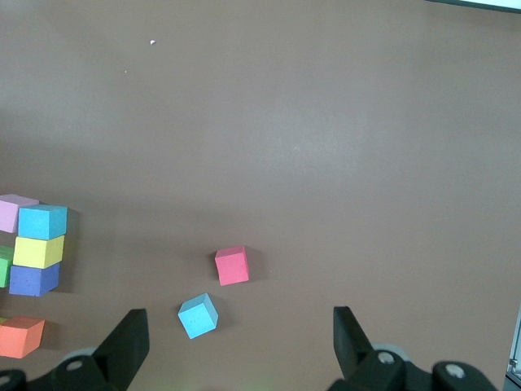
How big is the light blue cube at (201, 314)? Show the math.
Real size: about 7.3 cm
Opposite edges: (182, 324), (214, 308)
Size in the image = sqrt((214 - 182)^2 + (324 - 308)^2) = 36 px
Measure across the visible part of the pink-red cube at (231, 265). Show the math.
Real size: about 6.1 cm
Opposite edges: (217, 268), (247, 262)
Size in the image = sqrt((247 - 217)^2 + (268 - 262)^2) = 31 px
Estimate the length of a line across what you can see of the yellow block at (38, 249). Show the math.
Real size: about 5.7 cm
Opposite edges: (38, 239), (39, 268)
Size in the image = sqrt((39 - 38)^2 + (268 - 239)^2) = 29 px
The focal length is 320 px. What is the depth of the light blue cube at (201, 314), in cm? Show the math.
Distance from the camera = focal length * real size / size in the image = 320 * 7.3 / 36 = 64.9 cm
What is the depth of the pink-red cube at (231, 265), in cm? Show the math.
Distance from the camera = focal length * real size / size in the image = 320 * 6.1 / 31 = 63.0 cm
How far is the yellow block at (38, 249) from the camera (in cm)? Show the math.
Distance from the camera = focal length * real size / size in the image = 320 * 5.7 / 29 = 62.9 cm
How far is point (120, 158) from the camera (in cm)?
67.0
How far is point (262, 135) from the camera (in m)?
0.67
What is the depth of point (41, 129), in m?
0.66
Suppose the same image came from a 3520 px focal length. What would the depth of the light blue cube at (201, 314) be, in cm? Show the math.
Distance from the camera = focal length * real size / size in the image = 3520 * 7.3 / 36 = 713.8 cm
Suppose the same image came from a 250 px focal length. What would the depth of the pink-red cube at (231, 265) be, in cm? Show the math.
Distance from the camera = focal length * real size / size in the image = 250 * 6.1 / 31 = 49.2 cm
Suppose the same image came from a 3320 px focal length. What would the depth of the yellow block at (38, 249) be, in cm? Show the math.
Distance from the camera = focal length * real size / size in the image = 3320 * 5.7 / 29 = 652.6 cm
